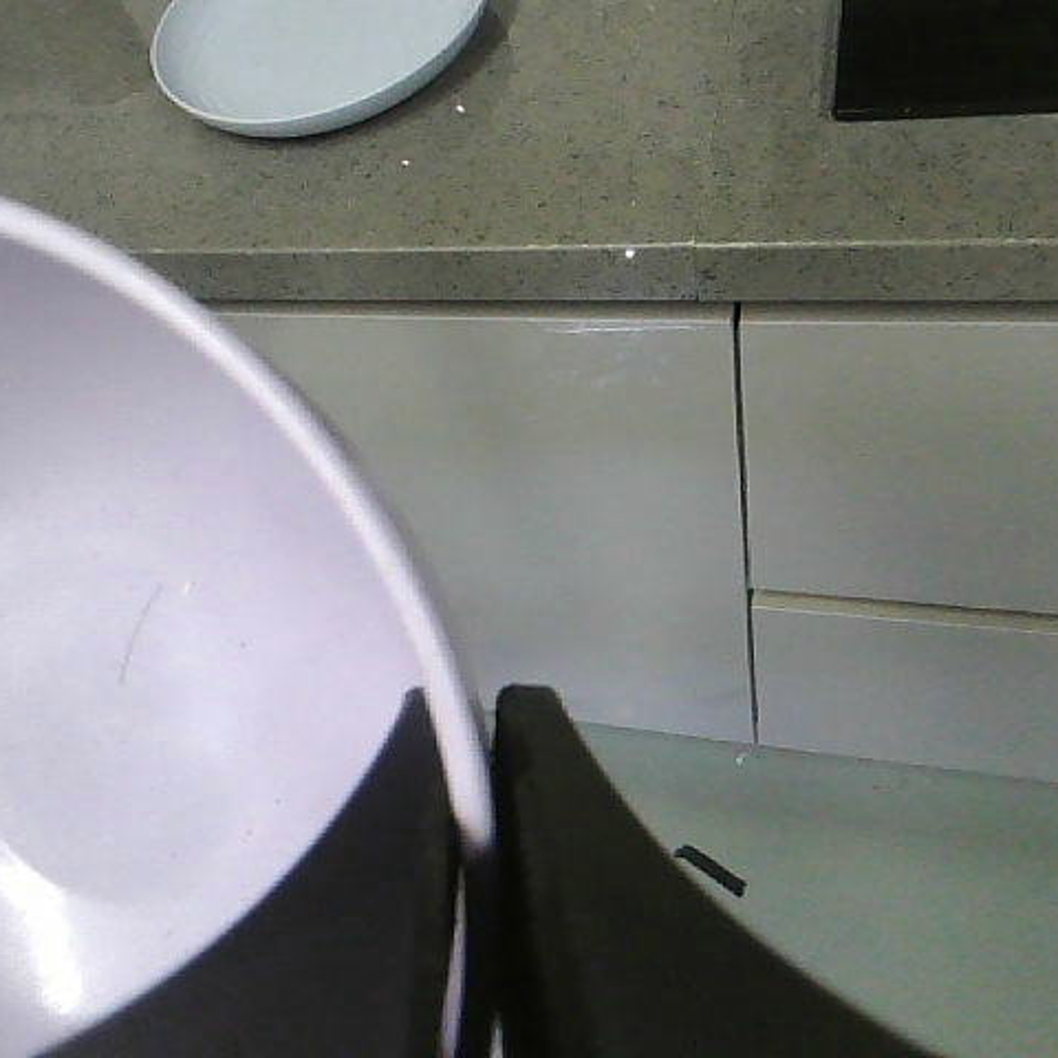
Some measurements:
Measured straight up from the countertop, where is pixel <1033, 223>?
0.0 in

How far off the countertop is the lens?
15.7 in

